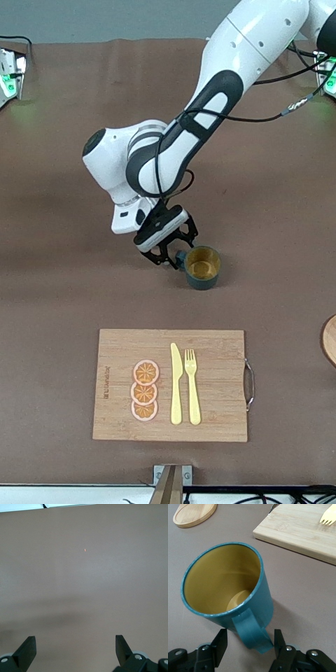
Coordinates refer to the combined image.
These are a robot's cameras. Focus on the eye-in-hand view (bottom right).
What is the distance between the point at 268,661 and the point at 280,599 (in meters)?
0.09

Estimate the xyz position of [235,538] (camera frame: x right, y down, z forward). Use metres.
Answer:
(-0.035, -0.110, 0.305)

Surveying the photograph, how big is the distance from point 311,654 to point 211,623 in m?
0.16

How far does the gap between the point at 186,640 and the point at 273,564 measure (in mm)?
187

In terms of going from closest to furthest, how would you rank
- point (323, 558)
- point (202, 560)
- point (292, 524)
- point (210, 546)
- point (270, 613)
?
point (202, 560) → point (270, 613) → point (323, 558) → point (292, 524) → point (210, 546)

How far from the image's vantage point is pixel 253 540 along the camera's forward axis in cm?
28.6

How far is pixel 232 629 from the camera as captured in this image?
0.14 metres

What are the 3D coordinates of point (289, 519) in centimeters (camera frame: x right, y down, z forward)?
(7.4, -13.5, 26.5)

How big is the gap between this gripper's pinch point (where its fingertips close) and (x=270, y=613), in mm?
42

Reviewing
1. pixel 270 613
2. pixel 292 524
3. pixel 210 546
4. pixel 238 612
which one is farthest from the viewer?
pixel 210 546

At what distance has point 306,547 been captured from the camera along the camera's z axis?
219mm

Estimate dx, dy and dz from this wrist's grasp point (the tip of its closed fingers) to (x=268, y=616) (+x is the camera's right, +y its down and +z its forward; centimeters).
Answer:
(2.3, -2.8, 0.5)

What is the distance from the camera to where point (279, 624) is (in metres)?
0.18

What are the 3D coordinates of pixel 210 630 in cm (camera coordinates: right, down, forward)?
(-6.3, 6.4, 20.9)

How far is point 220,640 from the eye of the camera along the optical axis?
13.5cm

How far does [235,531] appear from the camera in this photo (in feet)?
1.05

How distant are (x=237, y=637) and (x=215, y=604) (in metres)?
0.06

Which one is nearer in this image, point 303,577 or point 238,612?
point 238,612

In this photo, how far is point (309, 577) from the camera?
208 mm

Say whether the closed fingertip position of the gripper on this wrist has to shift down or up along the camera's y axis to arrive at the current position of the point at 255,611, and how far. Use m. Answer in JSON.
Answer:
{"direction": "up", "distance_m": 0.043}

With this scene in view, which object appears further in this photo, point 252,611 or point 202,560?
point 202,560

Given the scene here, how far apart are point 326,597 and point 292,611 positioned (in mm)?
51

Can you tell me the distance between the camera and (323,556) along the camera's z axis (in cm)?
20.8

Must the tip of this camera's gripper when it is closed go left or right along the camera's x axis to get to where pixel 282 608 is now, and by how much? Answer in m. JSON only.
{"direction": "right", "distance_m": 0.046}

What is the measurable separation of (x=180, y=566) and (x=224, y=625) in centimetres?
23.9

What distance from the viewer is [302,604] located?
0.19m

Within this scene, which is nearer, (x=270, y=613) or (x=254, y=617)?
(x=254, y=617)
